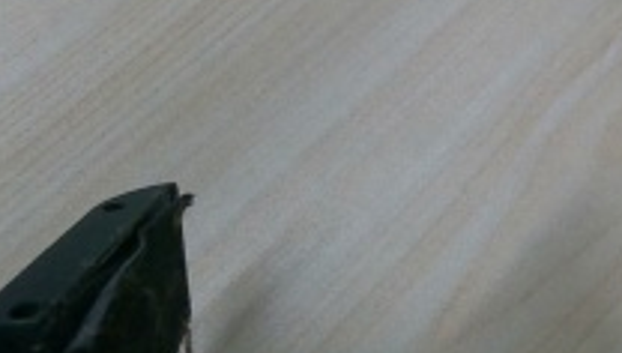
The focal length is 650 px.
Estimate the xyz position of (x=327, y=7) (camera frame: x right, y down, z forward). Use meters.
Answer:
(0.004, -0.037, 0.141)

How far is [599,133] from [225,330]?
0.266 feet

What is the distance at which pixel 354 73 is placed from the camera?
5.30 inches

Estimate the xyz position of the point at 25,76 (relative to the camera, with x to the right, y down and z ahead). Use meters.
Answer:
(-0.059, -0.021, 0.143)

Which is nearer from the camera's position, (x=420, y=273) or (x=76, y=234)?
(x=76, y=234)

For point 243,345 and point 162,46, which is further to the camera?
point 162,46

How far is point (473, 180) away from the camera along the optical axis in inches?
4.86

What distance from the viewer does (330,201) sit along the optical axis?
4.93 inches

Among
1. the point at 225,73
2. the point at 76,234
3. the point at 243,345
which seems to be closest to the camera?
the point at 76,234

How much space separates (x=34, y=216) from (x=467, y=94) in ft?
0.289

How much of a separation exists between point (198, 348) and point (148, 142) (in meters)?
0.043

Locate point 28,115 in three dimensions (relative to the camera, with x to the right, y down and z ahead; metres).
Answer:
(-0.057, -0.013, 0.139)

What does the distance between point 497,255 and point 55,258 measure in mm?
76

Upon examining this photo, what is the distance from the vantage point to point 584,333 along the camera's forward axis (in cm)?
11.1

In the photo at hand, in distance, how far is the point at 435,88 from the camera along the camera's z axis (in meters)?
0.131

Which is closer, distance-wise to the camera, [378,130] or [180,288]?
[180,288]

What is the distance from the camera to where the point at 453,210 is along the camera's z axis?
12.2 centimetres

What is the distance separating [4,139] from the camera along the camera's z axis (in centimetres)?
13.8

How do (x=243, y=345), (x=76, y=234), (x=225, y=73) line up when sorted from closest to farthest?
(x=76, y=234)
(x=243, y=345)
(x=225, y=73)

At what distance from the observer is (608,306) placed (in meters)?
0.112

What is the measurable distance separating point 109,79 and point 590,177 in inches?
3.94

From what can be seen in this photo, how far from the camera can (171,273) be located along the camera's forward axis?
90 mm

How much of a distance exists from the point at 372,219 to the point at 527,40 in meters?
0.051
